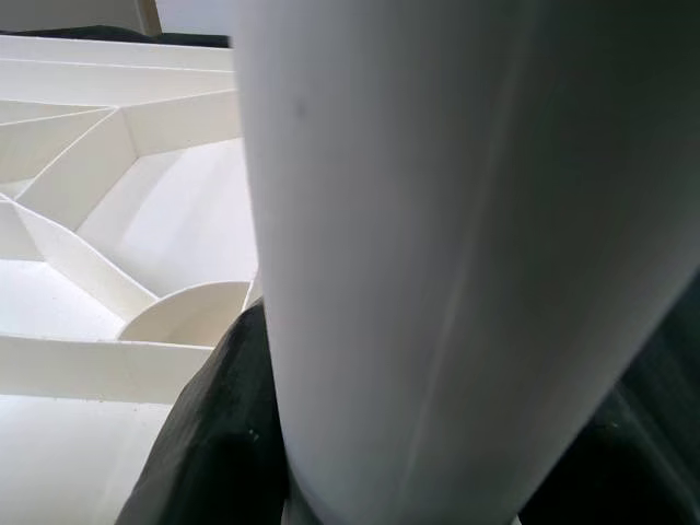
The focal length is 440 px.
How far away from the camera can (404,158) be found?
41 millimetres

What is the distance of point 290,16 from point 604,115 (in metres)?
0.03

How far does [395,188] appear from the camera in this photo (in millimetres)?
43

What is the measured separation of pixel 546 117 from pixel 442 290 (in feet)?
0.06

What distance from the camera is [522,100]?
3.7cm

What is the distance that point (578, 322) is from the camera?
4.9 centimetres

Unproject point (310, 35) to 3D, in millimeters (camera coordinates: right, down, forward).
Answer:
(-3, -20, 40)

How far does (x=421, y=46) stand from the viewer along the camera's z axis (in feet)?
0.12

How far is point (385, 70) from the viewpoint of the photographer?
0.126ft

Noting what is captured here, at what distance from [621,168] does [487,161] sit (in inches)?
0.48

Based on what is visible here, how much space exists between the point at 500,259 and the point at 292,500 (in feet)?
0.15

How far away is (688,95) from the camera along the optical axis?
0.121 ft

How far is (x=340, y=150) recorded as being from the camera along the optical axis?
4.3cm

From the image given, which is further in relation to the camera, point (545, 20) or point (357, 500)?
point (357, 500)

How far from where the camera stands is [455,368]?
5.1cm

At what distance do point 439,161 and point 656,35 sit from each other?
19 mm

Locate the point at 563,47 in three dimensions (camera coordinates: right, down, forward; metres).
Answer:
(0.017, -0.017, 0.035)

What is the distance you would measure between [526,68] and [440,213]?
0.01 m

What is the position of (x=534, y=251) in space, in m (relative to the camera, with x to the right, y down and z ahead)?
(0.018, -0.001, 0.043)
